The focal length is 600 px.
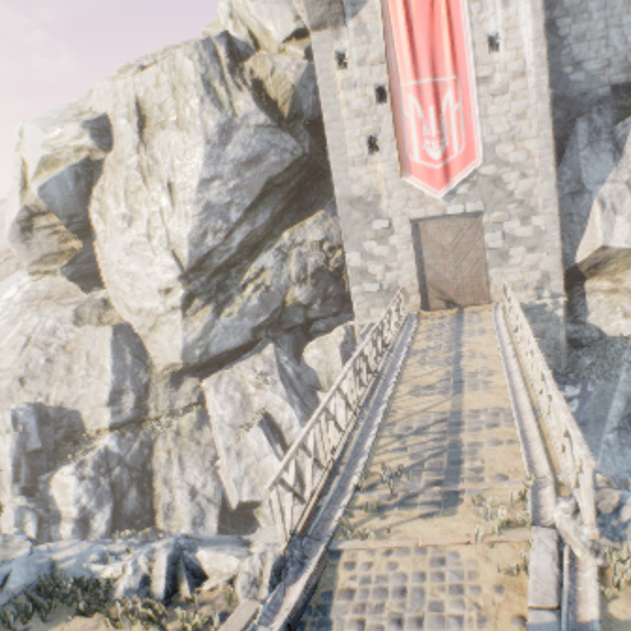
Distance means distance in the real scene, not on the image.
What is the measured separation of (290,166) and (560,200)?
12.0 meters

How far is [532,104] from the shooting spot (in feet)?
76.3

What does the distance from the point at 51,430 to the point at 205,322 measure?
8635 mm

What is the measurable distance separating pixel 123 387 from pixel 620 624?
25.9 meters

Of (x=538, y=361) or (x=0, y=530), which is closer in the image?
(x=538, y=361)

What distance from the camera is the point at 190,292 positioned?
2737 centimetres

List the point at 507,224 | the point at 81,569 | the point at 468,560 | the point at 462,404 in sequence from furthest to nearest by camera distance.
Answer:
the point at 507,224
the point at 462,404
the point at 81,569
the point at 468,560

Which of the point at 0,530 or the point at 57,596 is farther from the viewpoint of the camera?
the point at 0,530

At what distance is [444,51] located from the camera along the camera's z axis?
23.6 meters

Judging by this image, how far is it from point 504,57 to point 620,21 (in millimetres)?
6026

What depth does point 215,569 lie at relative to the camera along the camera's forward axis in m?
8.71

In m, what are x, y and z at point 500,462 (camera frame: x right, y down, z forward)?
(3.32, 2.64, 10.27)

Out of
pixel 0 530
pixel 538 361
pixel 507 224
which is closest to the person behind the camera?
pixel 538 361

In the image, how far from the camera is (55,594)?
888 cm

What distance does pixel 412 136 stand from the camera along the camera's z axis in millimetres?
24441

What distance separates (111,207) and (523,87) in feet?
63.5

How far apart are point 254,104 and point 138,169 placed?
20.8ft

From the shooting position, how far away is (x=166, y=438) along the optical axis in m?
28.0

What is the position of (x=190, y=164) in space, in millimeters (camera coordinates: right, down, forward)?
(-5202, -6446, 27140)

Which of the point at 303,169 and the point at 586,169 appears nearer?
the point at 586,169

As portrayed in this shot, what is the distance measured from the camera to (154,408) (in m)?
28.8

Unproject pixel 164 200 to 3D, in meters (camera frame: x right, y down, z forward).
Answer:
(-6.51, -5.04, 27.92)

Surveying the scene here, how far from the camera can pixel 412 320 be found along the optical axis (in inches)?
961
